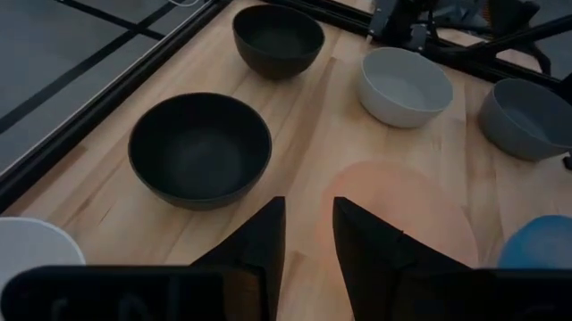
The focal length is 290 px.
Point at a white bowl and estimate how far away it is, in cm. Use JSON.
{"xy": [406, 87], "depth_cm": 56.0}
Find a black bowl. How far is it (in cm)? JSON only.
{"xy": [279, 36], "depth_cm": 52.8}
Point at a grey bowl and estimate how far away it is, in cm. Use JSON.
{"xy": [525, 114], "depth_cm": 55.4}
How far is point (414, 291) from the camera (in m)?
0.053
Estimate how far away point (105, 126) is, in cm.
39.0
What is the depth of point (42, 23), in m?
1.906
